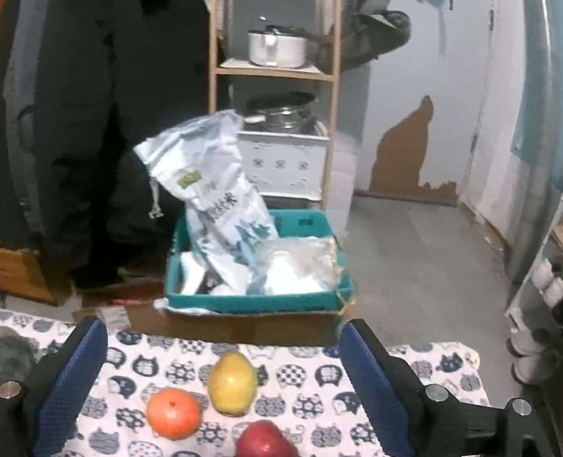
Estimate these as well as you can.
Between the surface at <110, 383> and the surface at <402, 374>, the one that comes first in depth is the surface at <402, 374>.
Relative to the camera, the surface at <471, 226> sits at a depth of 64.4 inches.
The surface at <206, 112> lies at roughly 30.2 inches from the camera.
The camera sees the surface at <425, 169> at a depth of 67.1 inches.
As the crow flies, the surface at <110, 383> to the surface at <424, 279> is 46.9 inches.
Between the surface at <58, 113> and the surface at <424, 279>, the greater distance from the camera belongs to the surface at <424, 279>.
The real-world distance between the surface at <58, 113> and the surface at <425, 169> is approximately 67.2 inches.
